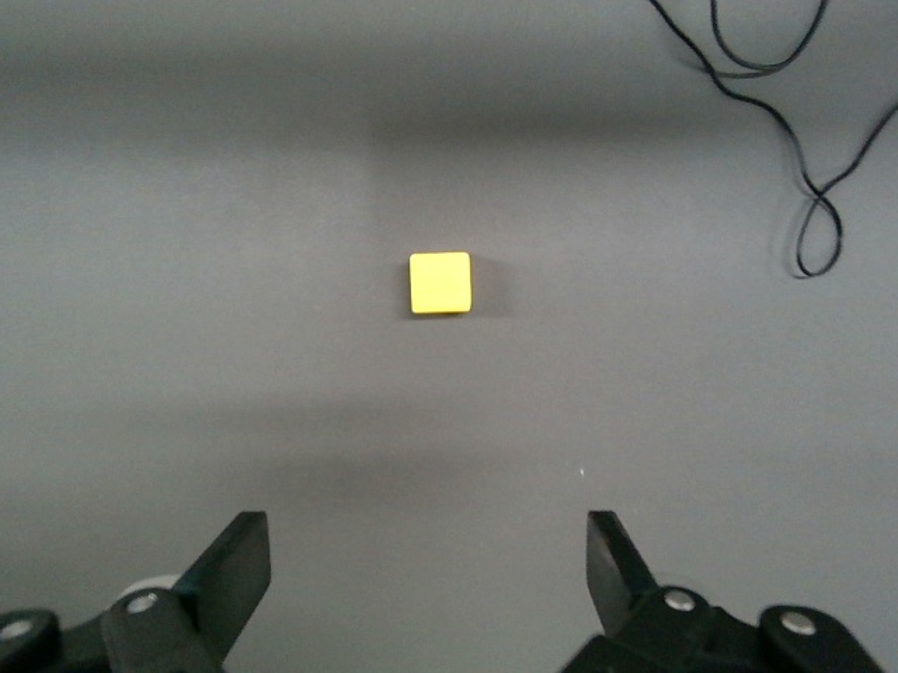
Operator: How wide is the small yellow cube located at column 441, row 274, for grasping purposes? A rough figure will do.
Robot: 5 cm wide.
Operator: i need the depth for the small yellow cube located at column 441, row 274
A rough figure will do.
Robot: Its depth is about 46 cm.
